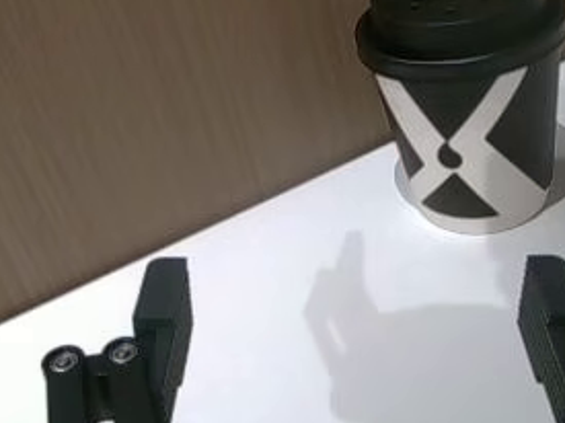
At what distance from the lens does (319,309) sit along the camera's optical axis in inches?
13.71

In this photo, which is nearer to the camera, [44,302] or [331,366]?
[331,366]

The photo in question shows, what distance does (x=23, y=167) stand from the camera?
366mm

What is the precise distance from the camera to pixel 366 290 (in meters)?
0.350

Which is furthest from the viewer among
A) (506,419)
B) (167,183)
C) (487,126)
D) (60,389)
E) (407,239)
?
(167,183)

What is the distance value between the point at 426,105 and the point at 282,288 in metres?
0.106

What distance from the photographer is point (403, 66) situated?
30.5cm

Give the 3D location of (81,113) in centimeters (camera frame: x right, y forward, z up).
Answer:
(-9.0, 36.5, 4.4)

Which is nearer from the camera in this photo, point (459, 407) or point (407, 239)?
point (459, 407)

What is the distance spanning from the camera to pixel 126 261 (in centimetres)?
41.1

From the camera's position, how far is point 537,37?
29.4 centimetres

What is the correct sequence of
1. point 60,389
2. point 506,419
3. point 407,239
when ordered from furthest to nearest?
point 407,239 > point 506,419 > point 60,389

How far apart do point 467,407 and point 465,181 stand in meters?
0.096

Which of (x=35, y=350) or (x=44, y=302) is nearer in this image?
(x=35, y=350)

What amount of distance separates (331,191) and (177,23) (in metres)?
0.117

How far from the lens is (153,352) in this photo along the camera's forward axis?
0.164 meters

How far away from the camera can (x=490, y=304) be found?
32.4 cm

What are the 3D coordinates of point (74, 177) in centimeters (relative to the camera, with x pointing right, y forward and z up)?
(-9.5, 37.9, 1.6)

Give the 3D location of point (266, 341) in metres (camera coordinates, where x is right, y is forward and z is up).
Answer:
(-0.006, 0.341, -0.053)

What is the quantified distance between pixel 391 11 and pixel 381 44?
0.014m

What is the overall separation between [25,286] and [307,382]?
0.155 metres

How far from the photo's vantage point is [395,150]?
0.433m

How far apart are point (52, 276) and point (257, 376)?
5.03 inches
